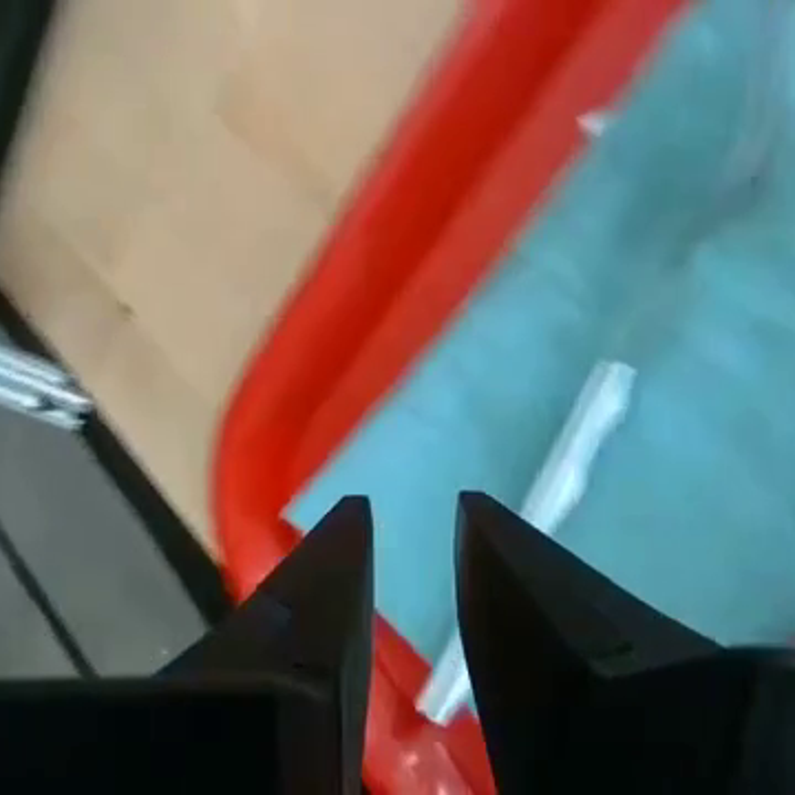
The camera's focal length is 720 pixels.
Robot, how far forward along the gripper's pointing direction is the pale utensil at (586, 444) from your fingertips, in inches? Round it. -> 3
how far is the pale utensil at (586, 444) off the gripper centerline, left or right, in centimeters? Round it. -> right by 5
